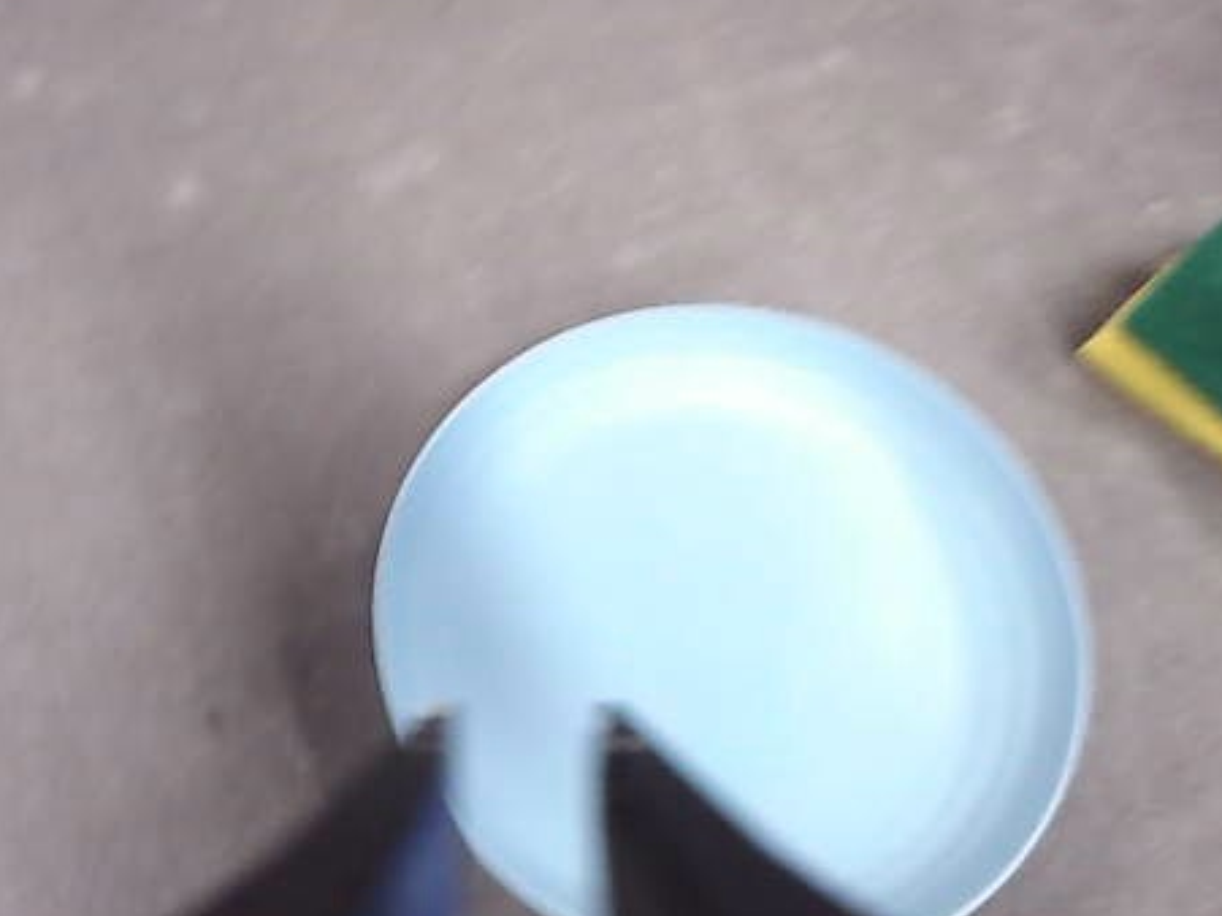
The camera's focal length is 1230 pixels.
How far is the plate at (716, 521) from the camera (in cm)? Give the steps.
Real span ≈ 20.5 cm
Opposite edges: (374, 611), (1089, 634)
Apparent span = √((1089 − 374)² + (634 − 611)²) = 715 px
Distance = focal length × real span / apparent span = 1230 × 20.5 / 715 = 35.3 cm
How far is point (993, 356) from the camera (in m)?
0.425
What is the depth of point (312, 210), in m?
0.449
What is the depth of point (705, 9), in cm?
50.3
